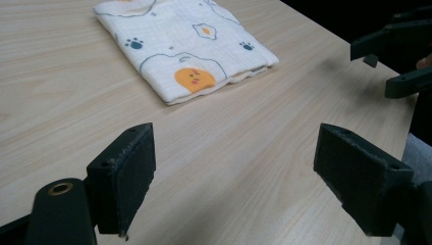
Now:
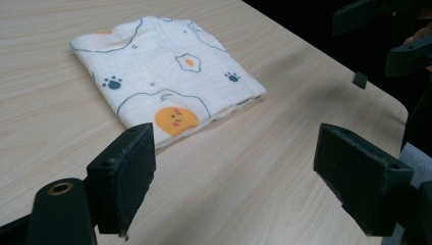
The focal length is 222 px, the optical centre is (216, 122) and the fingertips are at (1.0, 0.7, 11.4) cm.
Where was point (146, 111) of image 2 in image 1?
[166, 69]
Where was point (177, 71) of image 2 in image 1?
[195, 38]
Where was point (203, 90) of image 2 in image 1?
[219, 54]
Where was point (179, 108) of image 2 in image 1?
[197, 69]
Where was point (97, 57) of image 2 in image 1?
[119, 21]
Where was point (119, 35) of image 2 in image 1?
[139, 2]
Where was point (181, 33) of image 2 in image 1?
[197, 5]
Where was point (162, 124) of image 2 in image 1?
[181, 81]
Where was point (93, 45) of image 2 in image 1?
[115, 10]
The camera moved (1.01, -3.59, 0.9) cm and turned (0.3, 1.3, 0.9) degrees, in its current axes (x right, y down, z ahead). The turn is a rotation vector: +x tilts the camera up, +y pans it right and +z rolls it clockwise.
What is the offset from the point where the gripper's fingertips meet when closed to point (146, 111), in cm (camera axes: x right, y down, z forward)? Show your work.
Match in image 1: (166, 69)
Lens distortion: small
With the camera's turn undone = (166, 69) rotated by (-0.3, -1.3, -0.9) degrees = (160, 71)
Disparity in y = 71 - 111 = -40 px
Pixels from centre = 71 - 122 = -51 px
Depth = (focal length * move down - pixels from centre * move ahead) / disparity = (222 * (-3.59) - (-51) * 0.9) / (-40) = (-796.98 - (-45.9)) / (-40) = -751.08 / (-40) = 18.8 cm
Right of the camera = (x - centre x) * depth / focal length = (146 - 216) * 18.8 / 222 = -5.9 cm
Down from the camera = (y - centre y) * depth / focal length = (111 - 122) * 18.8 / 222 = -0.9 cm
From the fingertips = (right, down, depth) - fingertips = (-5.9, -0.9, 18.8) - (1.0, 0.7, 11.4) = (-6.9, -1.6, 7.4) cm
Between the fingers? no
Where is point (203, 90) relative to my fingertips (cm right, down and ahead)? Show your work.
Match in image 1: (219, 54)
Lens distortion: small
With the camera's turn undone = (219, 54) rotated by (-0.3, -1.3, -0.9) degrees = (213, 55)
Disparity in y = 55 - 90 = -35 px
Pixels from centre = 55 - 122 = -67 px
Depth = (focal length * move down - pixels from centre * move ahead) / disparity = (222 * (-3.59) - (-67) * 0.9) / (-35) = (-796.98 - (-60.3)) / (-35) = -736.68 / (-35) = 21.0 cm
Right of the camera = (x - centre x) * depth / focal length = (203 - 216) * 21.0 / 222 = -1.2 cm
Down from the camera = (y - centre y) * depth / focal length = (90 - 122) * 21.0 / 222 = -3.0 cm
From the fingertips = (right, down, depth) - fingertips = (-1.2, -3.0, 21.0) - (1.0, 0.7, 11.4) = (-2.2, -3.7, 9.6) cm
Between the fingers? no
